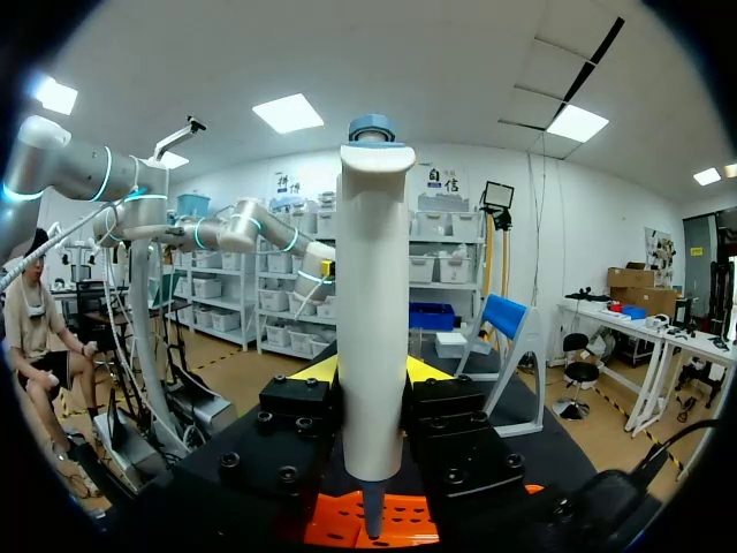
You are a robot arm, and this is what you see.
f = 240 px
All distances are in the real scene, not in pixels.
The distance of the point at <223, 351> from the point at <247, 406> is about 122.8 centimetres.
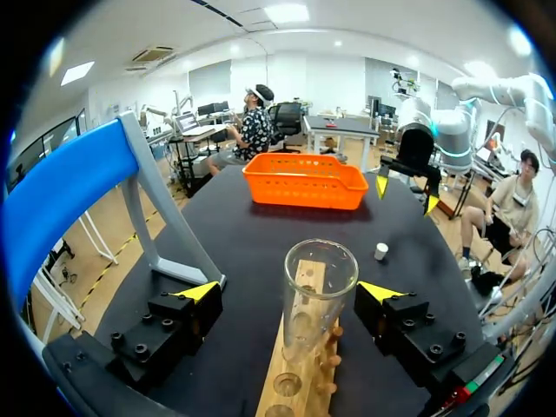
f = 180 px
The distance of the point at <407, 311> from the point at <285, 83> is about 534.2 centimetres.
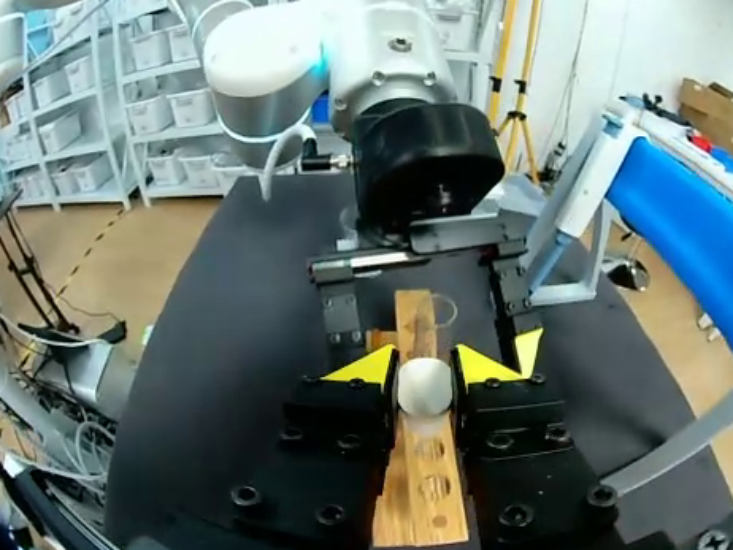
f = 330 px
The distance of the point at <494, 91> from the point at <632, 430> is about 166.6 centimetres.
